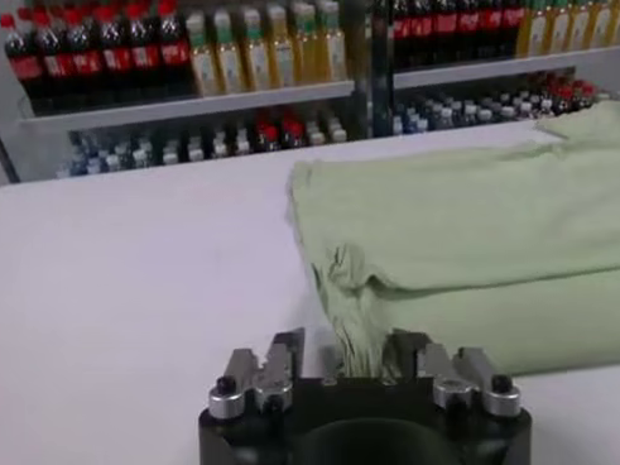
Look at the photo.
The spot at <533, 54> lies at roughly 126.6 centimeters from the camera.
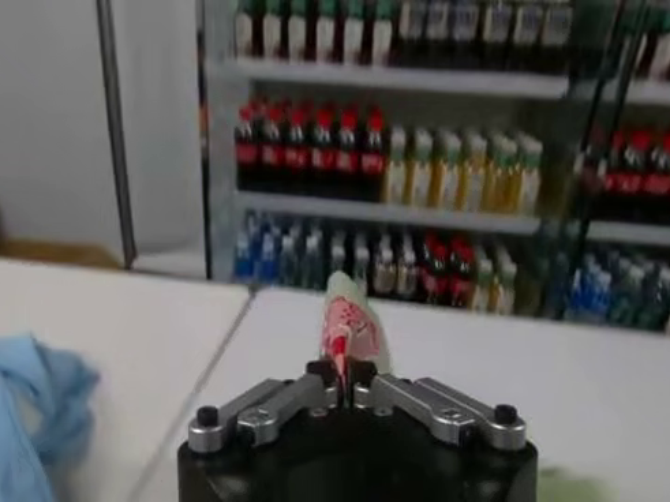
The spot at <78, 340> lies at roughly 49.1 centimeters from the camera.
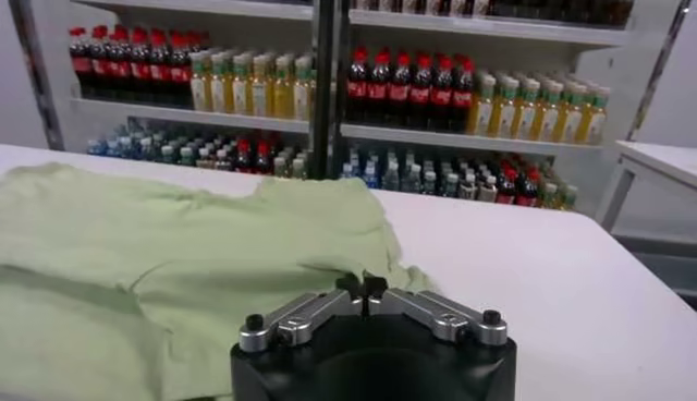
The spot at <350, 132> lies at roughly 123.4 centimeters from the camera.
